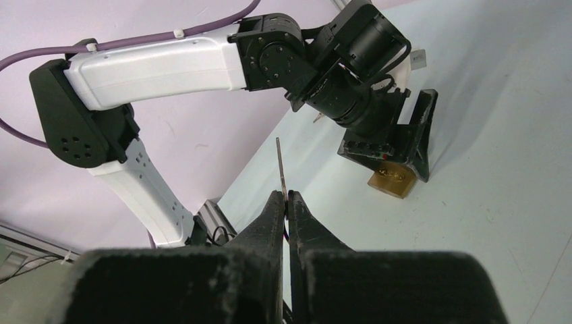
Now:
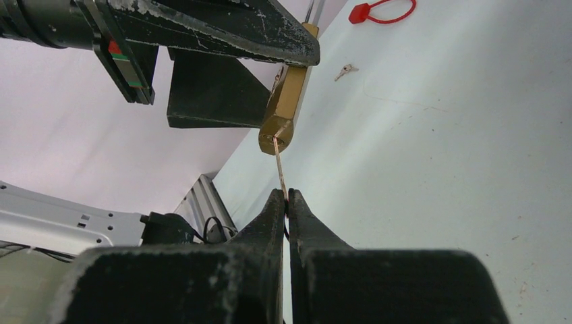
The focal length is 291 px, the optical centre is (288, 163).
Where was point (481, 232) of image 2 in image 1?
[397, 210]
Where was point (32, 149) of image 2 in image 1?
[76, 177]
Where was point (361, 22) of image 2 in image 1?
hidden
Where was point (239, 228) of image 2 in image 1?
[239, 232]
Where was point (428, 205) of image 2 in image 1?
[369, 199]
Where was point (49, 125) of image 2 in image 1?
hidden
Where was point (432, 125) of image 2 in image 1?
hidden
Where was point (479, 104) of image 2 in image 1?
hidden
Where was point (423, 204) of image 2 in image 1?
[367, 198]
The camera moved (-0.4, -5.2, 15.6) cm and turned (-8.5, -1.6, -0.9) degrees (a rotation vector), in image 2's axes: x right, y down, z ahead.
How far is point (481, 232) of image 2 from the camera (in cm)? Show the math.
Same point in image 1: (397, 210)
Lens distortion: small
With the camera's turn undone = (397, 210) rotated by (8.5, 1.6, 0.9) degrees = (404, 168)
Shift in x = 404 - 481 = -77 px
Pixels from centre = 404 - 288 = 116 px
Depth = (focal length * move right - pixels from centre * move ahead) / shift = (291 * (-0.4) - 116 * 15.6) / (-77) = (-116.4 - 1809.6) / (-77) = -1926 / (-77) = 25.0 cm
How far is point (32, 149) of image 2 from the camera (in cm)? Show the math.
Same point in image 1: (76, 177)
Lens distortion: small
With the camera's turn undone = (76, 177) rotated by (8.5, 1.6, 0.9) degrees = (87, 131)
Shift in x = 87 - 32 = 55 px
Pixels from centre = 87 - 288 = -201 px
Depth = (focal length * move right - pixels from centre * move ahead) / shift = (291 * (-0.4) - (-201) * 15.6) / 55 = (-116.4 - (-3135.6)) / 55 = 3019.2 / 55 = 54.9 cm
